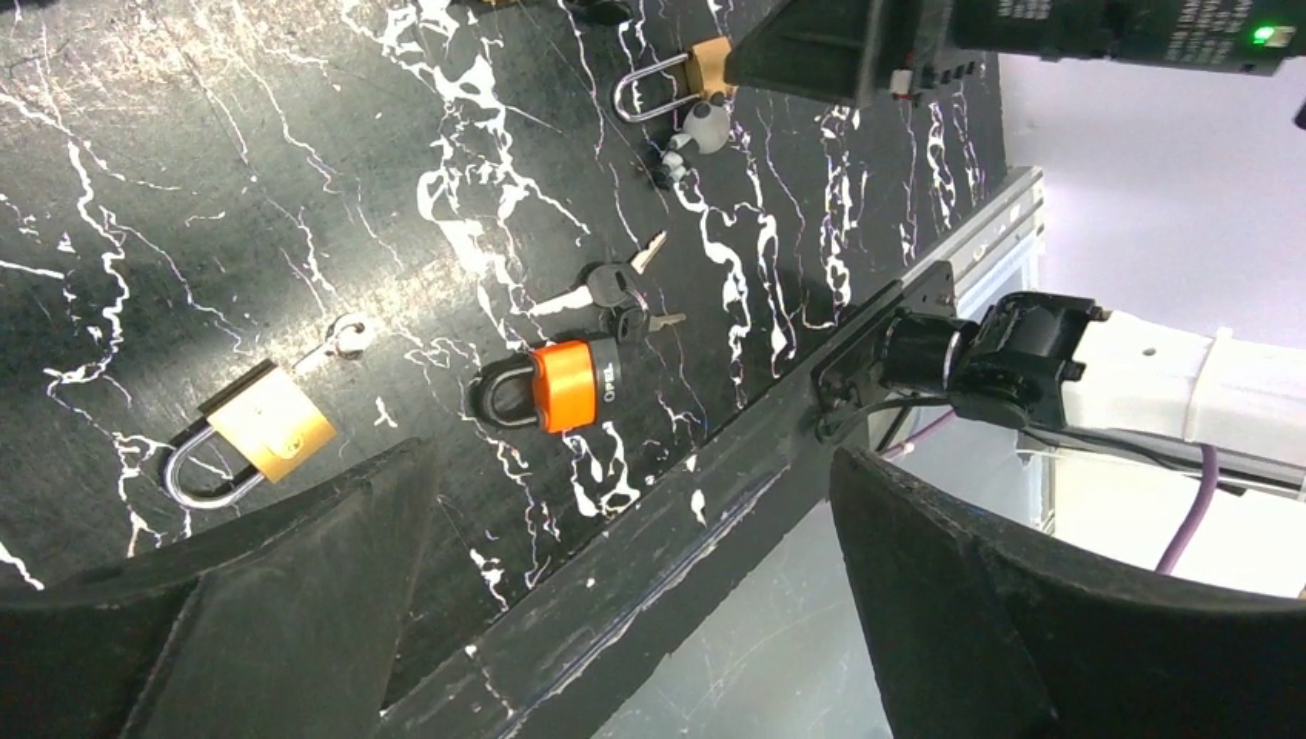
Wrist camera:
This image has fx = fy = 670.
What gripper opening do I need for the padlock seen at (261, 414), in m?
0.034 meters.
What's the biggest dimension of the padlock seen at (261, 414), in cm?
5.9 centimeters.
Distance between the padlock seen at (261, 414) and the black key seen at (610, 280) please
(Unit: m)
0.172 meters.
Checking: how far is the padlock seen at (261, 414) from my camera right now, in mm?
249 millimeters.
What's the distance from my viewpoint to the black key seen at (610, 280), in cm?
34.6 centimeters.
